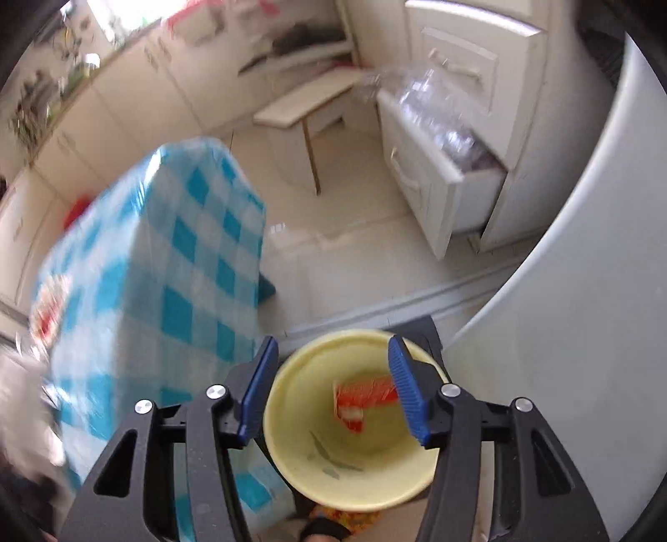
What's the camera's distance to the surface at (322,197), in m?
approximately 0.730 m

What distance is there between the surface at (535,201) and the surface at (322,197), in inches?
approximately 22.2 in

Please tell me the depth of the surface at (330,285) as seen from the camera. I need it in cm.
approximately 59.9 cm

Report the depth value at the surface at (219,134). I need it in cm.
approximately 105.4 cm

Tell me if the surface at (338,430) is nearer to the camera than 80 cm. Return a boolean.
true

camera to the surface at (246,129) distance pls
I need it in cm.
approximately 106.7 cm

